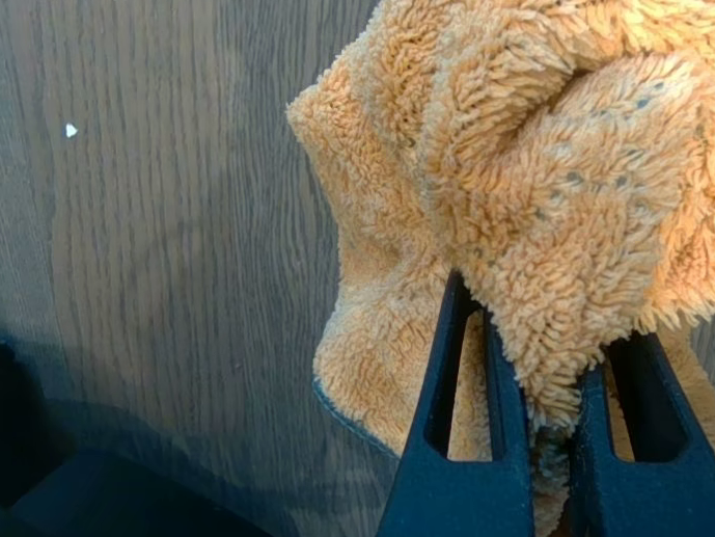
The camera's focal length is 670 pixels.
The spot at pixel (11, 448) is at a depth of fifty-two centimetres.
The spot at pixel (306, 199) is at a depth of forty-three centimetres.
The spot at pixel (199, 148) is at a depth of forty-three centimetres.
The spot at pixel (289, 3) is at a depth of thirty-eight centimetres.
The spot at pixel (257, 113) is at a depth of forty-one centimetres.
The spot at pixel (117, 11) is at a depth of forty centimetres.
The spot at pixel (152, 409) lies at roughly fifty-two centimetres from the camera.
